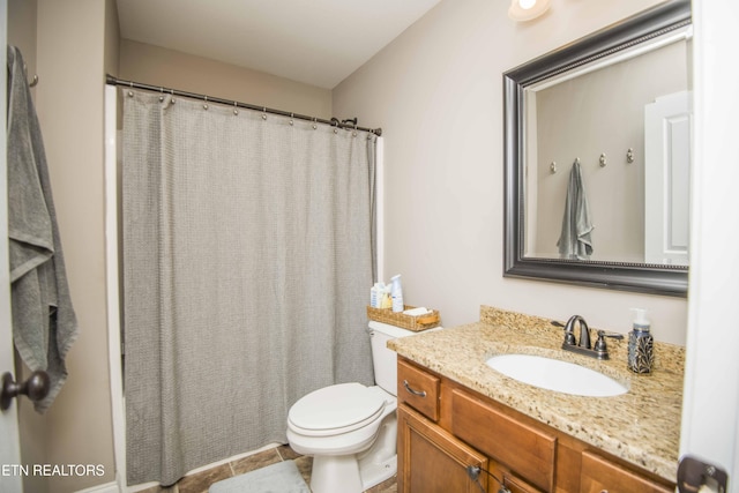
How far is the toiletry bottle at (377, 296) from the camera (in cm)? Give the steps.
Endpoints: (378, 282), (375, 308)
True size ≈ 16.3 cm
Size in the image = √((378 − 375)² + (308 − 282)²) = 26 px
Focal length ≈ 320 px
Distance = focal length × true size / size in the image = 320 × 16.3 / 26 = 200.6 cm
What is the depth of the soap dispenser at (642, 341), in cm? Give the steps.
Endpoints: (641, 308), (640, 374)
True size ≈ 19.2 cm
Size in the image = √((641 − 640)² + (374 − 308)²) = 66 px
Distance = focal length × true size / size in the image = 320 × 19.2 / 66 = 93.1 cm
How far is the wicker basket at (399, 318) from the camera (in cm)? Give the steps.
Endpoints: (366, 311), (440, 323)
True size ≈ 40.0 cm
Size in the image = √((440 − 366)² + (323 − 311)²) = 75 px
Distance = focal length × true size / size in the image = 320 × 40.0 / 75 = 170.7 cm
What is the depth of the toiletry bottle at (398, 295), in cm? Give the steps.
Endpoints: (395, 275), (399, 312)
True size ≈ 21.8 cm
Size in the image = √((399 − 395)² + (312 − 275)²) = 37 px
Distance = focal length × true size / size in the image = 320 × 21.8 / 37 = 188.5 cm
